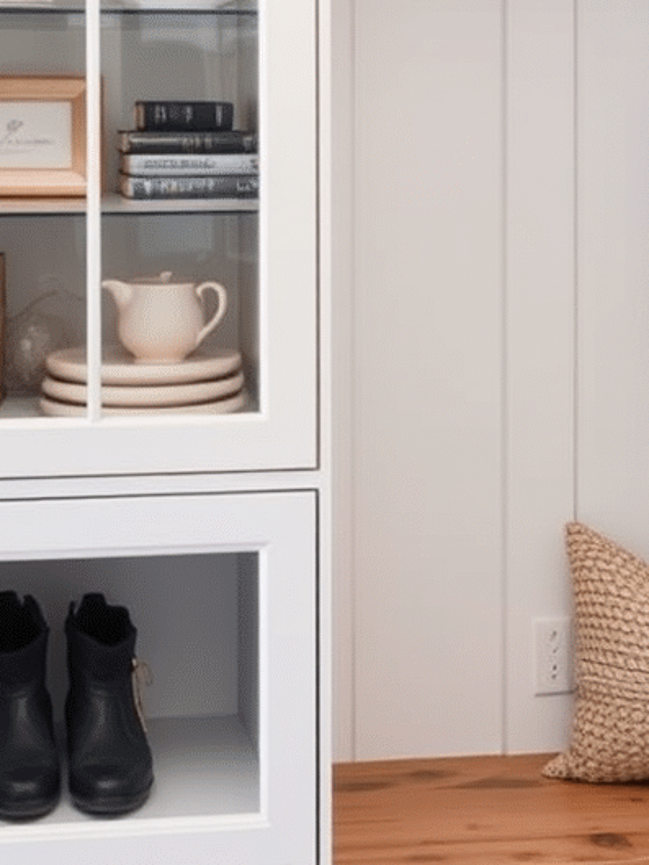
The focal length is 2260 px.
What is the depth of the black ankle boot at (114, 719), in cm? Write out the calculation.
Opposite edges: (100, 593), (113, 817)
Physical span ≈ 27.2 cm
Span in pixels = √((113 − 100)² + (817 − 593)²) = 224 px
Depth = focal length × physical span / span in pixels = 2260 × 27.2 / 224 = 274.4 cm
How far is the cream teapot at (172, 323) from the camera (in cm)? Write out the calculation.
Opposite edges: (102, 291), (227, 291)
Physical span ≈ 14.8 cm
Span in pixels = 227 − 102 = 125 px
Depth = focal length × physical span / span in pixels = 2260 × 14.8 / 125 = 267.6 cm
